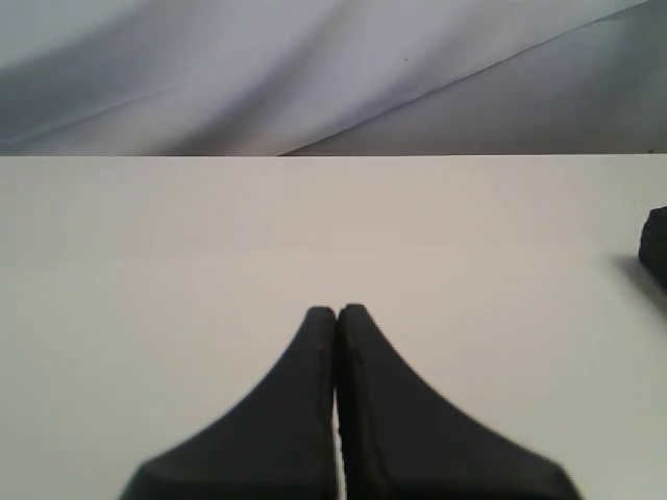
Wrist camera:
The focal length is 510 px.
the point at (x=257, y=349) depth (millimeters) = 378
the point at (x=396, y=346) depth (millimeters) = 382
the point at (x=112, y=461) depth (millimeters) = 299
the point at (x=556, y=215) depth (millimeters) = 556
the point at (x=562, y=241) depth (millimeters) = 512
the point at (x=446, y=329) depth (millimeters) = 398
